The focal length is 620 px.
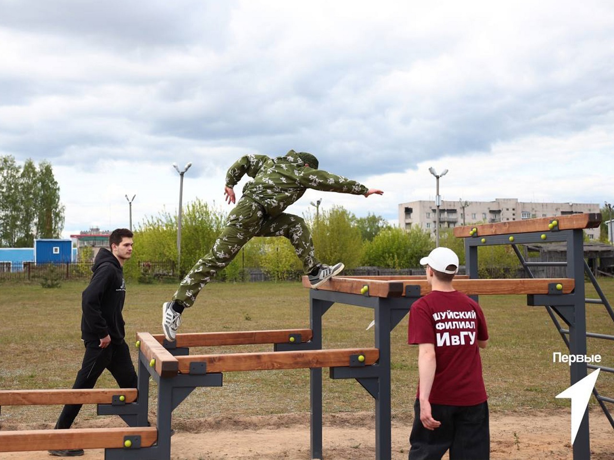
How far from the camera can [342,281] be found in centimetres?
523

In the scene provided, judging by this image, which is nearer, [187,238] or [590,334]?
[590,334]

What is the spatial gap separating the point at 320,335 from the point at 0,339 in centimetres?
1109

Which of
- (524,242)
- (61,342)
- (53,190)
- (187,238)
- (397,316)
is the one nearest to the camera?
(397,316)

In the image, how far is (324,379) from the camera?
10391mm

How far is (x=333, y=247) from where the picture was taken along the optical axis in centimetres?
4594

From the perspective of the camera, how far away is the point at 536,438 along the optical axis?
6645 mm

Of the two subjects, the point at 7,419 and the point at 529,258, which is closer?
the point at 7,419

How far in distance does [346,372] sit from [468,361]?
1.14 metres

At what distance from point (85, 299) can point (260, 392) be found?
13.6 ft

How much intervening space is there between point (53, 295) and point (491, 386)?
23511mm

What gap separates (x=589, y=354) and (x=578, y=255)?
8.40 meters

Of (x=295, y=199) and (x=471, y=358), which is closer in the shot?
(x=471, y=358)

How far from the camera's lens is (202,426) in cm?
722

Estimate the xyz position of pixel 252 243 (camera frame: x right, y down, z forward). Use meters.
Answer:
(-4.45, 1.11, 50.22)

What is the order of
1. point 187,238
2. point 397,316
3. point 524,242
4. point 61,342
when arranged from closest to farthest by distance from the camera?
point 397,316 → point 524,242 → point 61,342 → point 187,238

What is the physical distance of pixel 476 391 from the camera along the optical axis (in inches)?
144

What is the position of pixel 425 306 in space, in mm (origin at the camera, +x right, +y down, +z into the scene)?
(682, 442, 3559)

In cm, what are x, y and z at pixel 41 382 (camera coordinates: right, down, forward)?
(-415, 238, 969)

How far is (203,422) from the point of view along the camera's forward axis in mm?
7332

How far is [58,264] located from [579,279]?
43.7 metres

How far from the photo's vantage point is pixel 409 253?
186ft

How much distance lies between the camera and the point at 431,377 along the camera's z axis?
11.5 ft
